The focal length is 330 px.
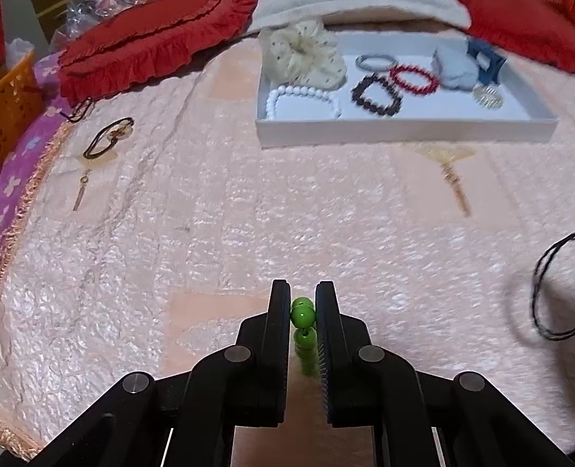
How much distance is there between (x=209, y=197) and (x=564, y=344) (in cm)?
31.3

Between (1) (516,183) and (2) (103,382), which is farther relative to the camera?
(1) (516,183)

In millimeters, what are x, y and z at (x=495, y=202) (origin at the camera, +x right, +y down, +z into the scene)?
(181, -25, 244)

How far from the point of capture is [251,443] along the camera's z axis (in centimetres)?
16.6

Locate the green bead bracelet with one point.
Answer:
[303, 312]

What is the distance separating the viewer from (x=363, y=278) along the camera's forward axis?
22.2 cm

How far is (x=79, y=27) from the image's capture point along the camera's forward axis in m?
0.654

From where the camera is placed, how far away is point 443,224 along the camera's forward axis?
0.239m

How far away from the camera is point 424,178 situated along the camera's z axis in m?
0.269

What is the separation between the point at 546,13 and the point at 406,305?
662mm

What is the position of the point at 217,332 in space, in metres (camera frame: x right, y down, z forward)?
(-0.047, 0.067, 0.210)

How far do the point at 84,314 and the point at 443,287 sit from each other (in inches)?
10.81

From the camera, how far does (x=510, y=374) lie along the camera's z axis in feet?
0.541

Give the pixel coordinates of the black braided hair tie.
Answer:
[563, 289]

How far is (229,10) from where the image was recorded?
0.437m

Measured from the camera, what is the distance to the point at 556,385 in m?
0.150

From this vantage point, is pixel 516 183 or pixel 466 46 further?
pixel 466 46

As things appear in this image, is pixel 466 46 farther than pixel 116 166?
Yes

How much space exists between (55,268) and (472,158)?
0.413 metres
